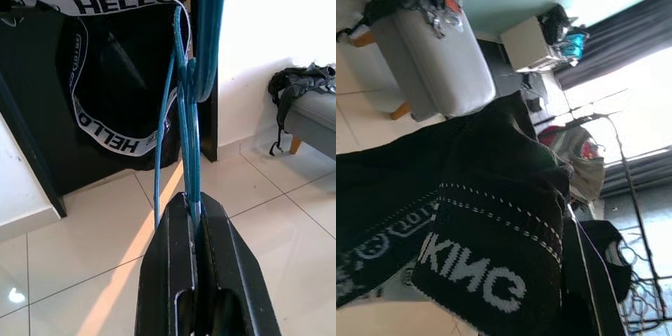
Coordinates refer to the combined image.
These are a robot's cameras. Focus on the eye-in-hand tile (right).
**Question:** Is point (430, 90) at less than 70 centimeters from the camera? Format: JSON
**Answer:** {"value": false}

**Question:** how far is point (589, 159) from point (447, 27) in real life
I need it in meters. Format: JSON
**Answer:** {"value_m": 0.760}

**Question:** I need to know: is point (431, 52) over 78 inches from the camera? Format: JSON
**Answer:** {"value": false}

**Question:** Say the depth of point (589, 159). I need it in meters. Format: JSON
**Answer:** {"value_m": 1.067}

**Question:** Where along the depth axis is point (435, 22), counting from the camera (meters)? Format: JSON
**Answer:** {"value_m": 1.046}

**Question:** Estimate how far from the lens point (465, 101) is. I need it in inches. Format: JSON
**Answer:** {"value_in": 43.8}

